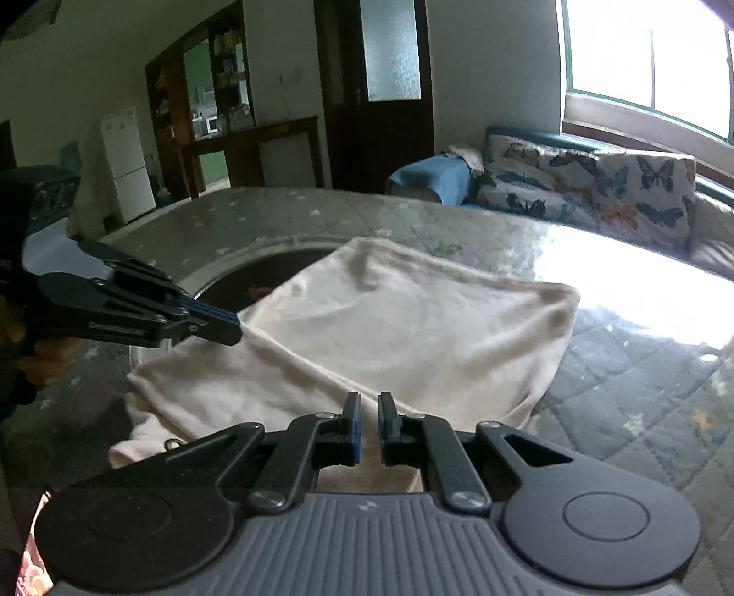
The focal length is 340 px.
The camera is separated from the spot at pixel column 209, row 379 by 224 mm.
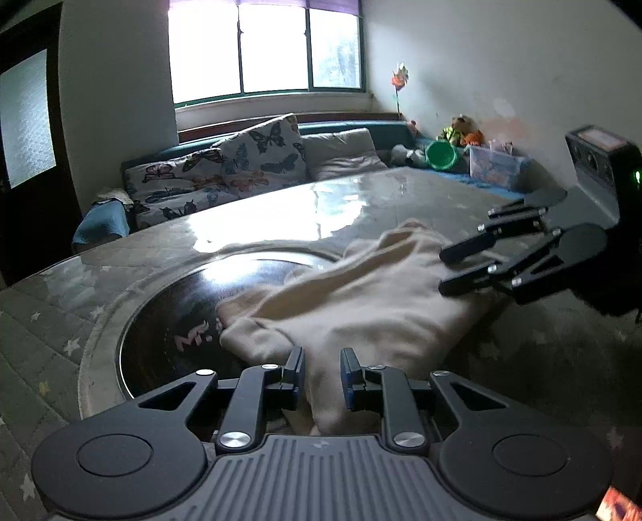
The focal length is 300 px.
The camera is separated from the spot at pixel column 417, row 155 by 2092 mm.
